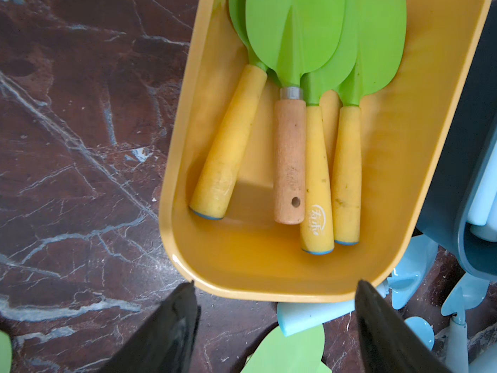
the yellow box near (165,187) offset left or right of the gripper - Left by 0.052 metres.
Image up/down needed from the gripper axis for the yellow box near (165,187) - Up.
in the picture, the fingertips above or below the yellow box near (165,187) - Below.
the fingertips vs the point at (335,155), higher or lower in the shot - Lower.
